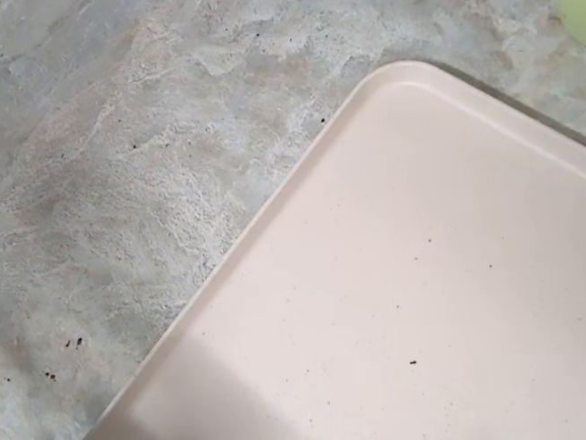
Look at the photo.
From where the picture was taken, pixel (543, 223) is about 0.316 metres away.
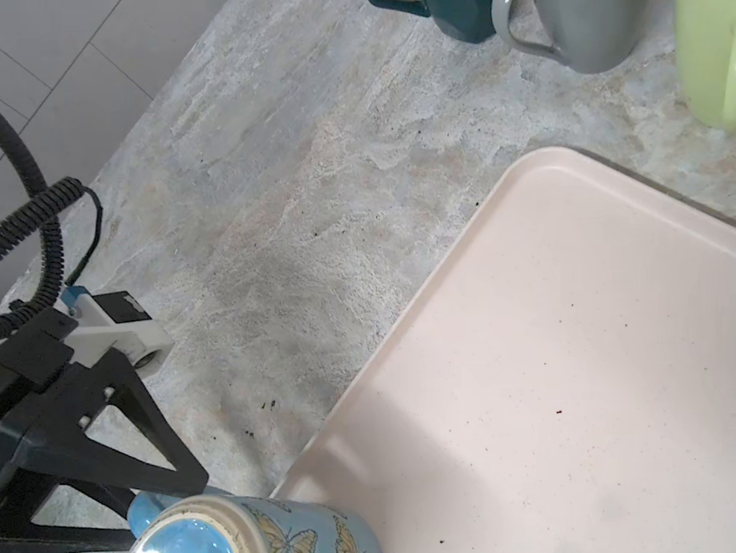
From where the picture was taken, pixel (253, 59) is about 0.560 metres away.
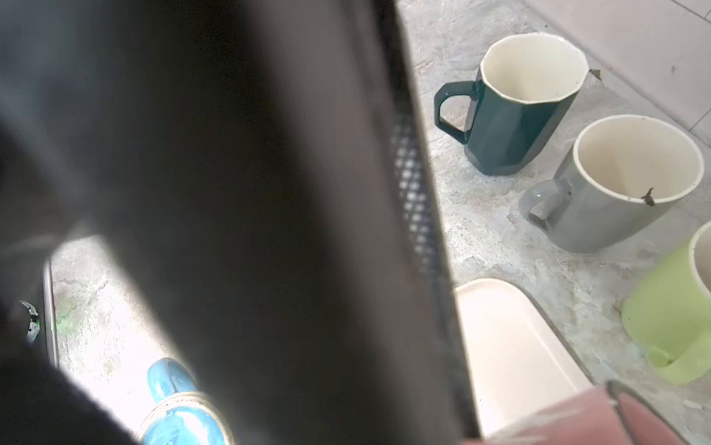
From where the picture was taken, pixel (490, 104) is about 0.407 metres away.
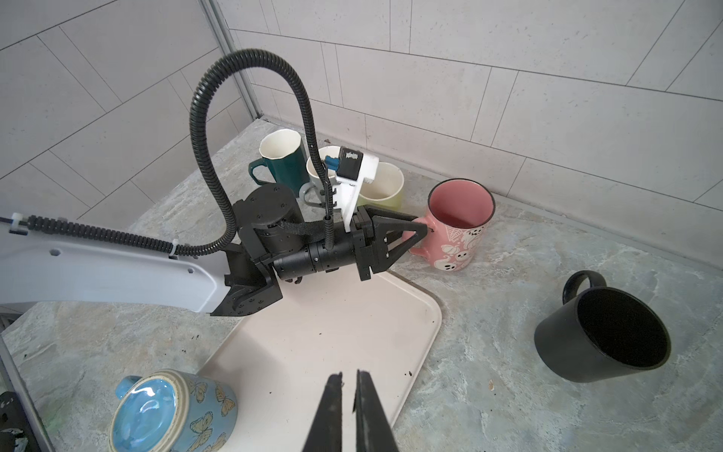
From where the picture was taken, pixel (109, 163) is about 0.574 metres away.
